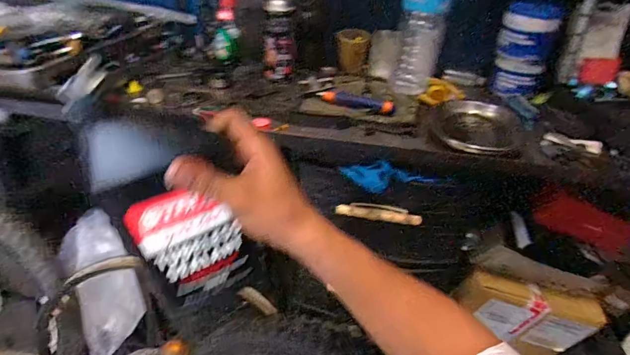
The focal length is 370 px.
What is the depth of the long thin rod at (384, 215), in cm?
62.8
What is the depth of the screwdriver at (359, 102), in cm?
70.4
